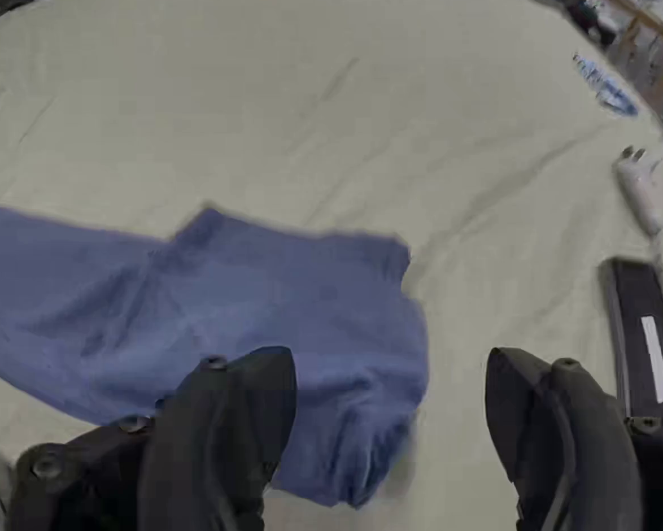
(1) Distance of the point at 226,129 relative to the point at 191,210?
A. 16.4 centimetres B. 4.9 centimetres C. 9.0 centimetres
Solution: C
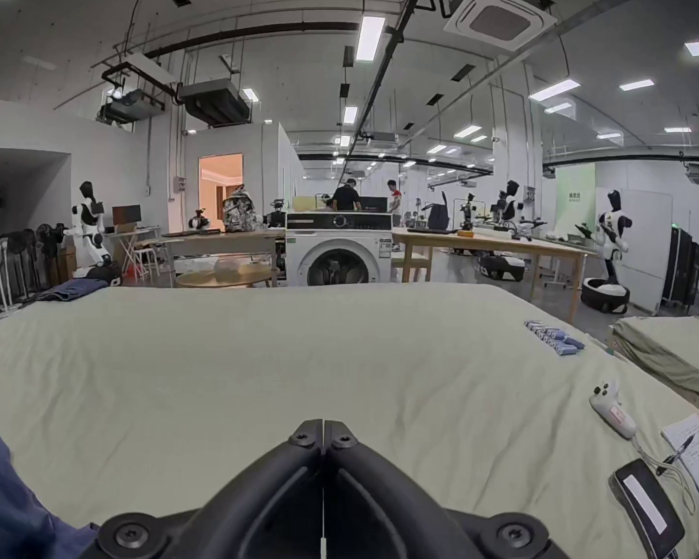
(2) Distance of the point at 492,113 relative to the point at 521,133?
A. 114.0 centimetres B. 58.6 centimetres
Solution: A
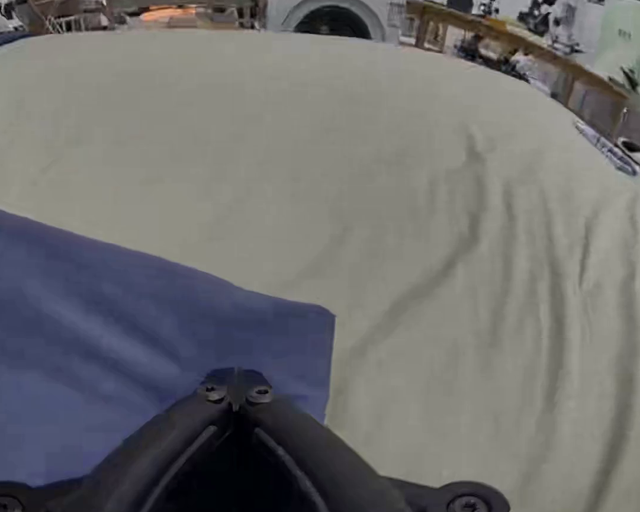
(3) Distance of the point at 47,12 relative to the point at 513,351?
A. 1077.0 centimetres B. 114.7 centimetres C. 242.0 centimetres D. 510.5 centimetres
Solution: D
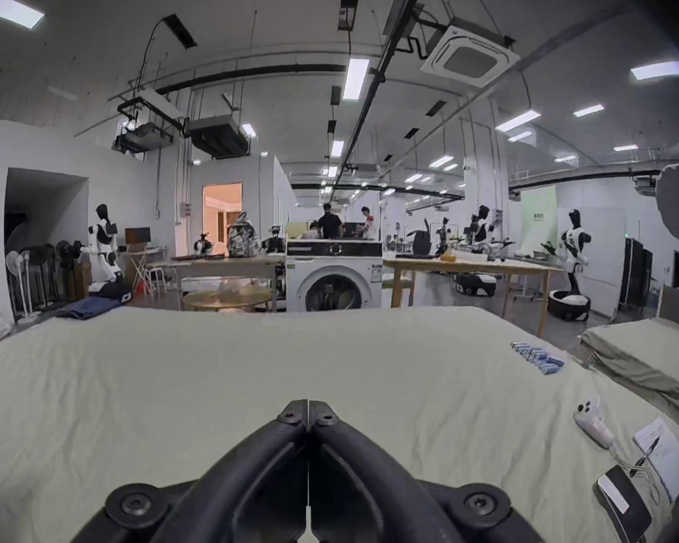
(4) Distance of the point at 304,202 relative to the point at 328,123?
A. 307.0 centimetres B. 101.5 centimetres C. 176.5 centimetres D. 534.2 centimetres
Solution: A
